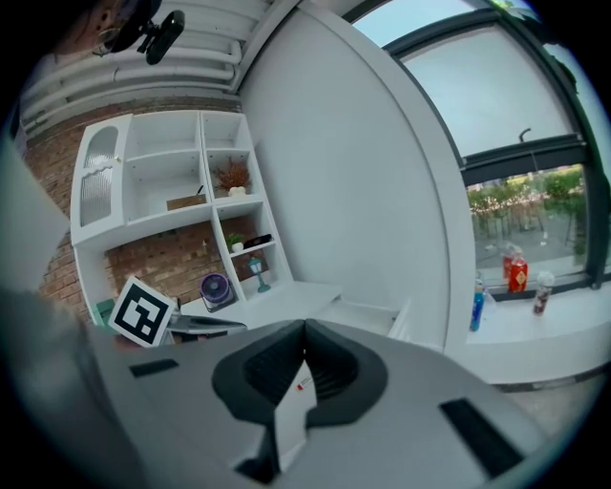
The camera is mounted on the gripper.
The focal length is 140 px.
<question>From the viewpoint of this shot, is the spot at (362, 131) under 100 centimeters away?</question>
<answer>Yes</answer>
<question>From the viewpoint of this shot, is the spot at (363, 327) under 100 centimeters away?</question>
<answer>Yes</answer>
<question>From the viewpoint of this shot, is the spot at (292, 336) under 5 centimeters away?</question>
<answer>No</answer>
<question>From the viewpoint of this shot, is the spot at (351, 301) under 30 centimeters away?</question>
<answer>No</answer>
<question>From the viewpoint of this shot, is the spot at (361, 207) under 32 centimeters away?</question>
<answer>No</answer>
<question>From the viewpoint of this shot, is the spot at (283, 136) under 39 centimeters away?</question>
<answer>No</answer>
